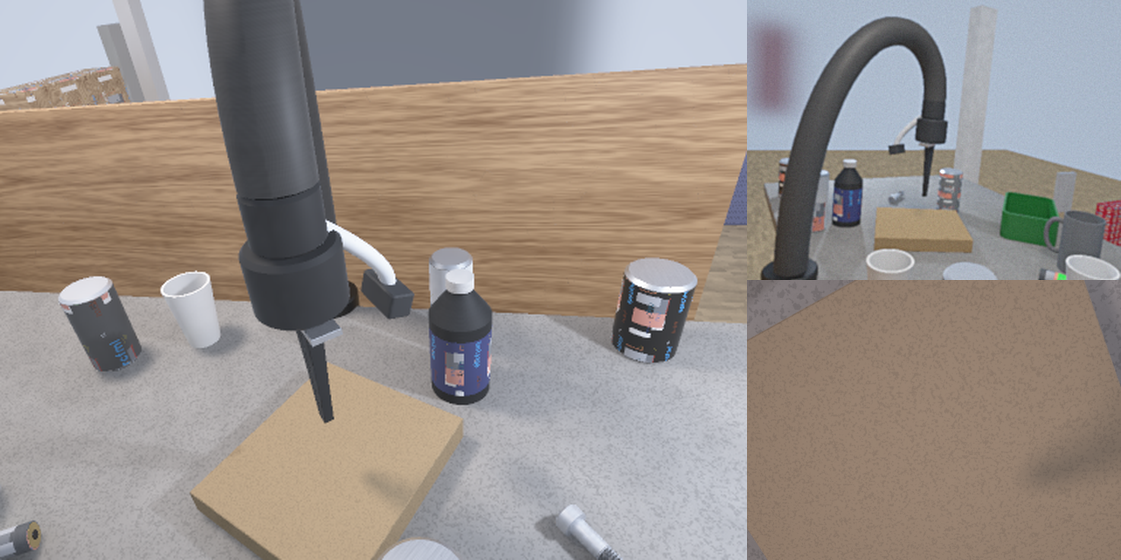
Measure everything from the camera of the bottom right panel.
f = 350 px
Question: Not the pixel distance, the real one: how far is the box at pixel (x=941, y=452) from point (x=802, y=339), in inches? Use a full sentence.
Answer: distance from the box at pixel (x=941, y=452) to point (x=802, y=339) is roughly 3.1 inches

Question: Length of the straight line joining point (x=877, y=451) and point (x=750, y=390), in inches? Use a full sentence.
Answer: In the real scene, point (x=877, y=451) and point (x=750, y=390) are separated by 2.5 inches, point to point.

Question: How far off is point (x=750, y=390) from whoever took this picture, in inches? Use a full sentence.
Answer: In this image, the depth of point (x=750, y=390) is roughly 6.1 inches.

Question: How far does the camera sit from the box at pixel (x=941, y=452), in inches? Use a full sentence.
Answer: The camera sees the box at pixel (x=941, y=452) at a depth of 6.2 inches.

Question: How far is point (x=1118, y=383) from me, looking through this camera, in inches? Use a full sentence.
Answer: The depth of point (x=1118, y=383) is 5.8 inches.

